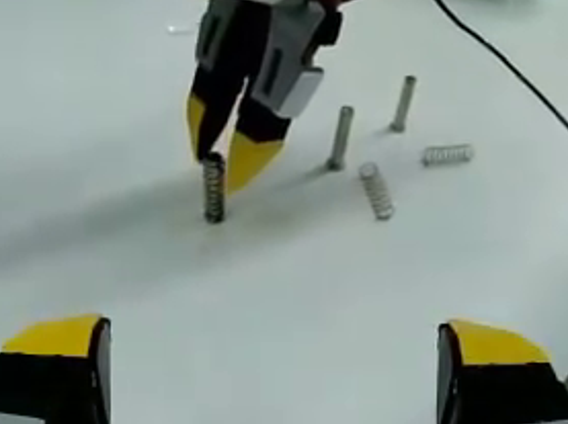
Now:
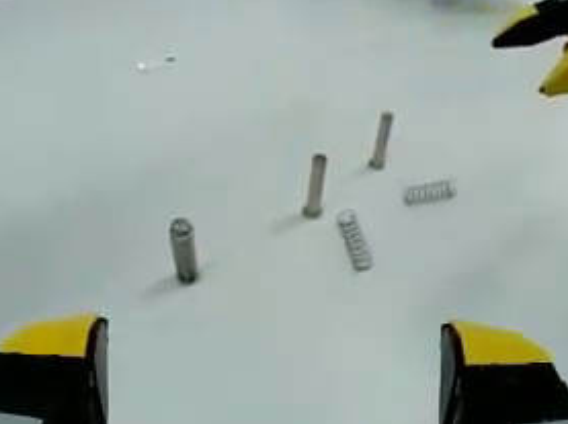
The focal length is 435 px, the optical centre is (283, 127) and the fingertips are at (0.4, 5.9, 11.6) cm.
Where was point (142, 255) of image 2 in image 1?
[167, 198]
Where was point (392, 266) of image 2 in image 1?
[409, 223]
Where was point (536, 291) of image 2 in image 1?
[546, 261]
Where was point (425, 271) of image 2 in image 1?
[441, 231]
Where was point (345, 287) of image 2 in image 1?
[365, 239]
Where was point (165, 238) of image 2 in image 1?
[195, 175]
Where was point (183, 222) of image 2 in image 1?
[216, 158]
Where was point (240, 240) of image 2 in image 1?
[268, 184]
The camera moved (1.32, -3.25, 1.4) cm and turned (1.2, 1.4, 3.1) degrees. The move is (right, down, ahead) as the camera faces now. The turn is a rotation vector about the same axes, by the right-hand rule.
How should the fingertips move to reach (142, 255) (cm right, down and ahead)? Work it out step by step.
Same point in image 1: (167, 198)
Lens distortion: too large to triangulate
Depth ≈ 30.8 cm
Right of the camera ≈ -10.7 cm
Down from the camera ≈ 9.7 cm
From the fingertips = (right, down, depth) − fingertips = (-10.7, 9.7, 30.8) − (0.4, 5.9, 11.6) = (-11.1, 3.8, 19.2) cm
Between the fingers? no
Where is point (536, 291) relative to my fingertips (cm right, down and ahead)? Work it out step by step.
Same point in image 1: (546, 261)
Lens distortion: too large to triangulate
Depth ≈ 28.4 cm
Right of the camera ≈ 20.1 cm
Down from the camera ≈ 13.1 cm
From the fingertips = (right, down, depth) − fingertips = (20.1, 13.1, 28.4) − (0.4, 5.9, 11.6) = (19.7, 7.2, 16.8) cm
Between the fingers? no
